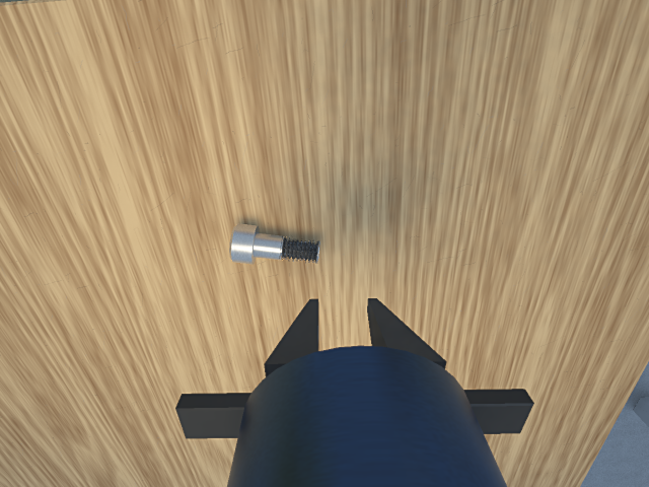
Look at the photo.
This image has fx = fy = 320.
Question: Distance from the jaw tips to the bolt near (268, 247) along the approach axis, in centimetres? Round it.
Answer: about 10 centimetres

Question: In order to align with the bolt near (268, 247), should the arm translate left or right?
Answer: left

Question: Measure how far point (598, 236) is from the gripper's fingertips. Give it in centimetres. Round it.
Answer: about 25 centimetres

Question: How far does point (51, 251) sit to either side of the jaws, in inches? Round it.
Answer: 9 inches to the left

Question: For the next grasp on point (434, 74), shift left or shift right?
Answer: right

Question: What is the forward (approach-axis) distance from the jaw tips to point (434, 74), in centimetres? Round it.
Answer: about 12 centimetres

